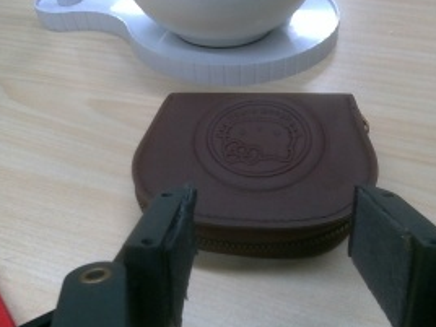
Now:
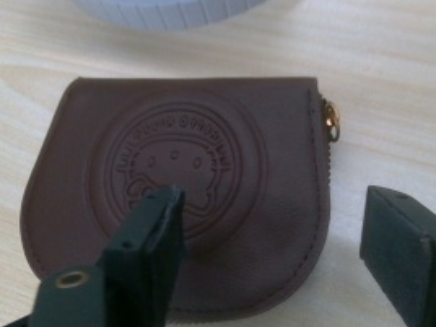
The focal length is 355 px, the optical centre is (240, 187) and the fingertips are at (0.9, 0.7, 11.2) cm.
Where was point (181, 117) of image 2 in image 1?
[262, 109]
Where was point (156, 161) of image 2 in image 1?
[246, 132]
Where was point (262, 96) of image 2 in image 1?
[314, 102]
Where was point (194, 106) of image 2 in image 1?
[270, 103]
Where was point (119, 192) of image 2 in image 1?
[219, 149]
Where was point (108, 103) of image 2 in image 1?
[203, 102]
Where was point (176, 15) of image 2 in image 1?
[235, 74]
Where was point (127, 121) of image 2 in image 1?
[220, 110]
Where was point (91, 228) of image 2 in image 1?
[197, 170]
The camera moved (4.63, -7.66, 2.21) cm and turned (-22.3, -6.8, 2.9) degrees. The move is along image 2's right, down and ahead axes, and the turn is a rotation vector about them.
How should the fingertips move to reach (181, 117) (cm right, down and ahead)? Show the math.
Same point in image 1: (262, 109)
Lens distortion: small
Without the rotation = (262, 109) rotated by (22.3, 6.8, -2.9) degrees = (305, -64)
Disparity in y = -64 - 117 = -181 px
Pixels from centre = -64 - 187 = -251 px
Depth = (focal length * move down - pixels from centre * move ahead) / disparity = (355 * (-7.66) - (-251) * 2.21) / (-181) = (-2719.3 - (-554.71)) / (-181) = -2164.59 / (-181) = 12.0 cm
Right of the camera = (x - centre x) * depth / focal length = (181 - 240) * 12.0 / 355 = -2.0 cm
Down from the camera = (y - centre y) * depth / focal length = (117 - 187) * 12.0 / 355 = -2.4 cm
Offset = (right, down, depth) - fingertips = (-2.0, -2.4, 12.0) - (0.9, 0.7, 11.2) = (-2.9, -3.1, 0.8) cm
Between the fingers? no
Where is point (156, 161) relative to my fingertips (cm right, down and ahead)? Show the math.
Same point in image 1: (246, 132)
Lens distortion: small
Without the rotation = (246, 132) rotated by (22.3, 6.8, -2.9) degrees = (286, -30)
Disparity in y = -30 - 161 = -191 px
Pixels from centre = -30 - 187 = -217 px
Depth = (focal length * move down - pixels from centre * move ahead) / disparity = (355 * (-7.66) - (-217) * 2.21) / (-191) = (-2719.3 - (-479.57)) / (-191) = -2239.73 / (-191) = 11.7 cm
Right of the camera = (x - centre x) * depth / focal length = (156 - 240) * 11.7 / 355 = -2.8 cm
Down from the camera = (y - centre y) * depth / focal length = (161 - 187) * 11.7 / 355 = -0.9 cm
Offset = (right, down, depth) - fingertips = (-2.8, -0.9, 11.7) - (0.9, 0.7, 11.2) = (-3.7, -1.6, 0.5) cm
Between the fingers? maybe
